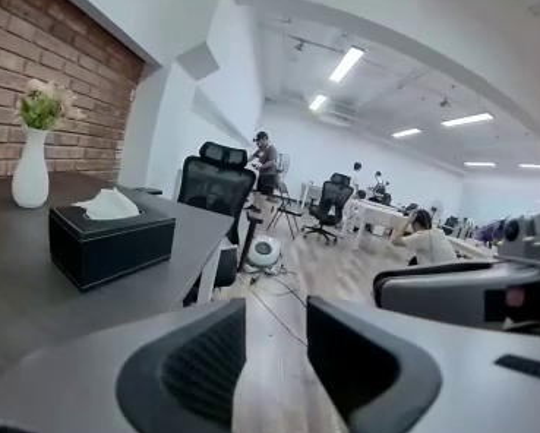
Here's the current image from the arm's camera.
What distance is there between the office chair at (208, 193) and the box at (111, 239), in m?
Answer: About 1.187 m apart.
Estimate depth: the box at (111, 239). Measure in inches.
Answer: I'd say 11.8 in.
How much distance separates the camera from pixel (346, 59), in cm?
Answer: Roughly 264.3 cm from the viewpoint.
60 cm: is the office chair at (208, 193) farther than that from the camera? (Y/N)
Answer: Y
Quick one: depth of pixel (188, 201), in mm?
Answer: 1426 mm, roughly.
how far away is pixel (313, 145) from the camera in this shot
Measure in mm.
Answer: 4620 mm or so.
